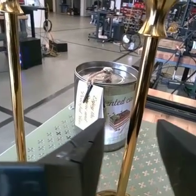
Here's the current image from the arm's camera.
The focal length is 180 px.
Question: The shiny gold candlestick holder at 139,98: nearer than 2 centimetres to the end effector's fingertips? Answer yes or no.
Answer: No.

